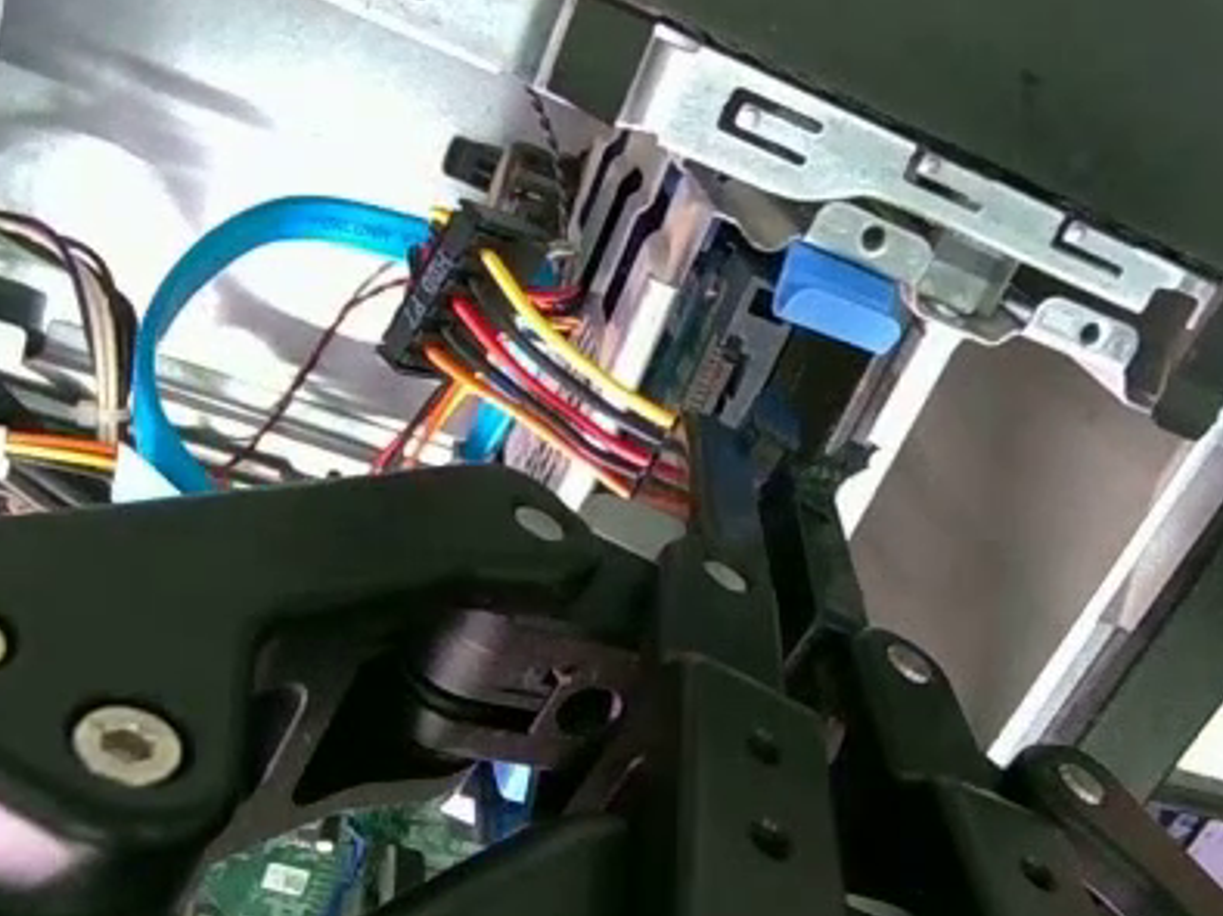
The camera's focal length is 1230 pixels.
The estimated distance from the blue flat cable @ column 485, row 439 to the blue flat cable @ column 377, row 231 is 7.1 centimeters.
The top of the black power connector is 15.7 centimeters above the table.
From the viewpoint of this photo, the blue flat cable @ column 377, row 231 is 19.4 centimeters away.
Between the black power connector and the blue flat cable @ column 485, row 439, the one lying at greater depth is the blue flat cable.
